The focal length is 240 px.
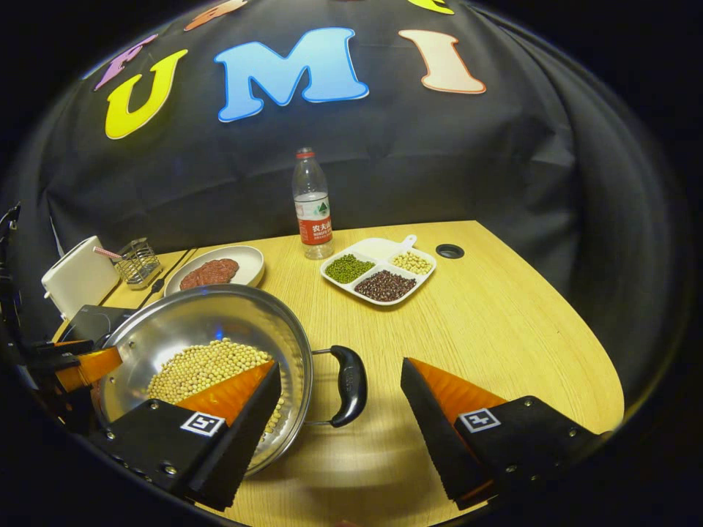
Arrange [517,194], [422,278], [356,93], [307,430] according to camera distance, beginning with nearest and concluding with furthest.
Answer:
1. [307,430]
2. [422,278]
3. [356,93]
4. [517,194]

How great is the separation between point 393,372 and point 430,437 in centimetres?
14.3

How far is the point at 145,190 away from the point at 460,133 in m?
0.833

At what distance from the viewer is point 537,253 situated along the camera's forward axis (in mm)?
526

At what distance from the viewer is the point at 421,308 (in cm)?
29.8

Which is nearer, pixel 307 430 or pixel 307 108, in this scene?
pixel 307 430

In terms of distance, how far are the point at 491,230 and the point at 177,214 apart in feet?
2.767

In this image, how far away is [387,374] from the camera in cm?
21.5

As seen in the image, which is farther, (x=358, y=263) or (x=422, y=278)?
(x=358, y=263)

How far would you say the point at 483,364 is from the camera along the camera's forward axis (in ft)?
0.667

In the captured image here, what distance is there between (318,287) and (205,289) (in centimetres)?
17.1

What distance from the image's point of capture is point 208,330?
0.252m

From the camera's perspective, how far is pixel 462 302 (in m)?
0.296

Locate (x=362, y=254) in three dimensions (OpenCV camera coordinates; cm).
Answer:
(2.0, -1.8, 41.1)

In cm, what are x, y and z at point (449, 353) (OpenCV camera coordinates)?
(11.1, 11.2, 22.7)

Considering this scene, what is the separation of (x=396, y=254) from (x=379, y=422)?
0.300 meters

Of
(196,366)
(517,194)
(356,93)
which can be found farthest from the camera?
(517,194)

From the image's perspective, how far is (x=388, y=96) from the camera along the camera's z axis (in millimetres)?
381

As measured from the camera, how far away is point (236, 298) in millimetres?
247

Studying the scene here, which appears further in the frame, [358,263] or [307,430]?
[358,263]

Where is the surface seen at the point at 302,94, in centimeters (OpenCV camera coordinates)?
(-9.7, -41.7, 37.4)

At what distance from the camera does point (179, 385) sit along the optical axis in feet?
0.592

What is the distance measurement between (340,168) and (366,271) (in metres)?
0.279
